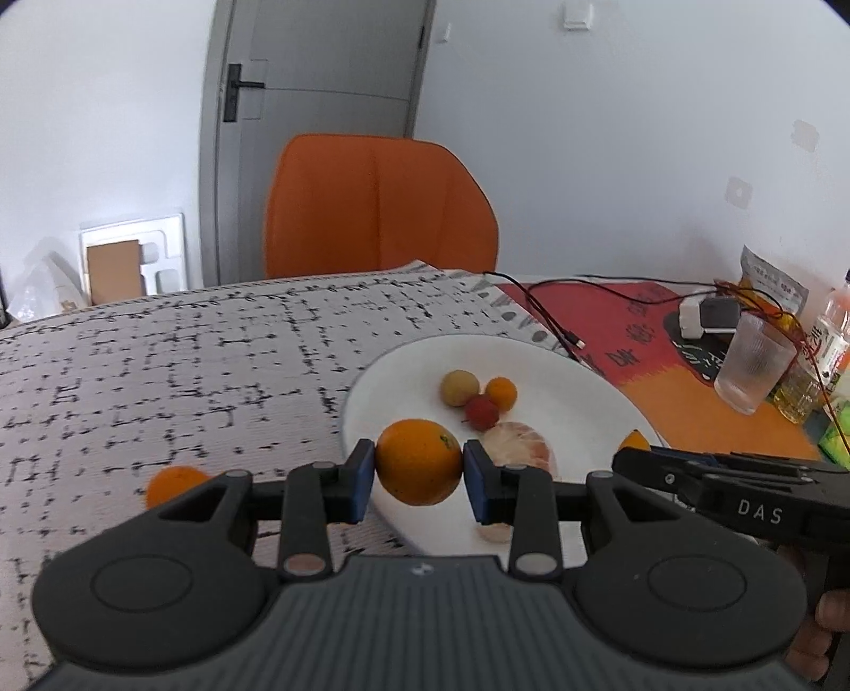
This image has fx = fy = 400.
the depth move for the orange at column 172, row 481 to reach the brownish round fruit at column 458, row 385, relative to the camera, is farther
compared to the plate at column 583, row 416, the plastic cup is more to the right in this shot.
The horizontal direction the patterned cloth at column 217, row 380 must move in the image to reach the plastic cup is right.
